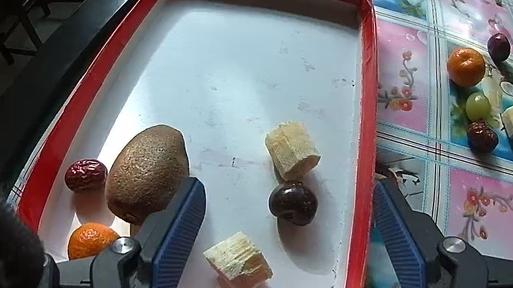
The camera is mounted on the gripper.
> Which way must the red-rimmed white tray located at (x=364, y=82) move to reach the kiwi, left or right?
left
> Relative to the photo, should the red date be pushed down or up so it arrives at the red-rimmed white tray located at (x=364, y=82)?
up
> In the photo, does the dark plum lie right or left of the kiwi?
right
